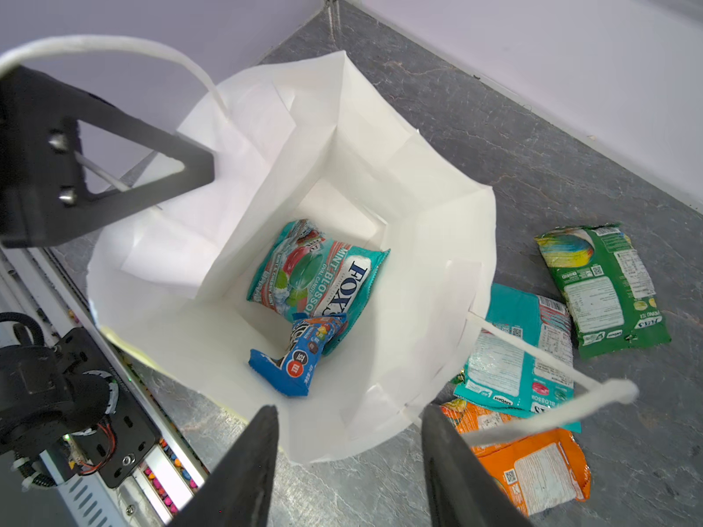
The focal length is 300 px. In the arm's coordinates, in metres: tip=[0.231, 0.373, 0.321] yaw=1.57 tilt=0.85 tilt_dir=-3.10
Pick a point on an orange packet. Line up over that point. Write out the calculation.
Orange packet: pixel (539, 469)
Where the gripper would land: (354, 400)
Gap right in the image ~ 0.196 m
Gap up in the image ~ -0.074 m
Image right, in the arm's axes = (cos(yaw), sin(yaw)) = (cos(1.57), sin(1.57)) = (0.001, 1.000)
Image up, in the arm's axes = (-sin(yaw), cos(yaw)) = (-1.000, 0.001)
Move = gap right * image right + gap up * image up = 0.196 * (0.001, 1.000) + (-0.074) * (-1.000, 0.001) = (0.074, 0.196) m
New position = tip + move = (0.231, 0.373) + (0.074, 0.196) = (0.305, 0.569) m
Length of the move = sqrt(0.074**2 + 0.196**2) = 0.210 m
Lined up before the move (within 0.02 m)? 0.210 >= 0.02, so no
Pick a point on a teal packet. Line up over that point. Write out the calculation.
Teal packet: pixel (512, 385)
Where the gripper would land: (354, 400)
Gap right in the image ~ 0.178 m
Gap up in the image ~ 0.006 m
Image right, in the arm's axes = (cos(yaw), sin(yaw)) = (cos(1.57), sin(1.57)) = (0.001, 1.000)
Image up, in the arm's axes = (-sin(yaw), cos(yaw)) = (-1.000, 0.001)
Move = gap right * image right + gap up * image up = 0.178 * (0.001, 1.000) + 0.006 * (-1.000, 0.001) = (-0.006, 0.178) m
New position = tip + move = (0.231, 0.373) + (-0.006, 0.178) = (0.225, 0.551) m
Length of the move = sqrt((-0.006)**2 + 0.178**2) = 0.178 m
Lined up before the move (within 0.02 m)? 0.178 >= 0.02, so no
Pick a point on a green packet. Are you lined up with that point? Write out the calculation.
Green packet: pixel (592, 258)
Where the gripper would land: (354, 400)
Gap right in the image ~ 0.311 m
Gap up in the image ~ 0.149 m
Image right, in the arm's axes = (cos(yaw), sin(yaw)) = (cos(1.57), sin(1.57)) = (0.001, 1.000)
Image up, in the arm's axes = (-sin(yaw), cos(yaw)) = (-1.000, 0.001)
Move = gap right * image right + gap up * image up = 0.311 * (0.001, 1.000) + 0.149 * (-1.000, 0.001) = (-0.149, 0.311) m
New position = tip + move = (0.231, 0.373) + (-0.149, 0.311) = (0.082, 0.684) m
Length of the move = sqrt((-0.149)**2 + 0.311**2) = 0.345 m
Lined up (within 0.02 m)? 0.345 >= 0.02, so no
